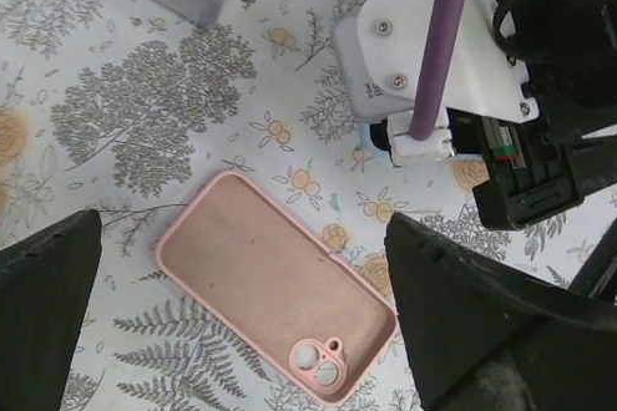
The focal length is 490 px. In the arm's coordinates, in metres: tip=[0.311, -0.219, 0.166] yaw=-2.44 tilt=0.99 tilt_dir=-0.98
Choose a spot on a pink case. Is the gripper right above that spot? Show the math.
Pink case: pixel (234, 249)
Where the gripper would land: (200, 218)
Gap right in the image: about 0.022 m
Gap up in the image: about -0.019 m
Image right, in the arm's axes = (cos(yaw), sin(yaw)) = (cos(-2.44), sin(-2.44)) = (-0.764, -0.645)
Image up, in the arm's axes = (-sin(yaw), cos(yaw)) = (0.645, -0.764)
Move = gap right * image right + gap up * image up = 0.022 * (-0.764, -0.645) + (-0.019) * (0.645, -0.764) = (-0.029, 0.000) m
Target = tip + move = (0.311, -0.219) + (-0.029, 0.000) = (0.282, -0.219) m
Length of the move = sqrt((-0.029)^2 + 0.000^2) = 0.029 m
Lined up (within 0.02 m)? 0.029 >= 0.02, so no
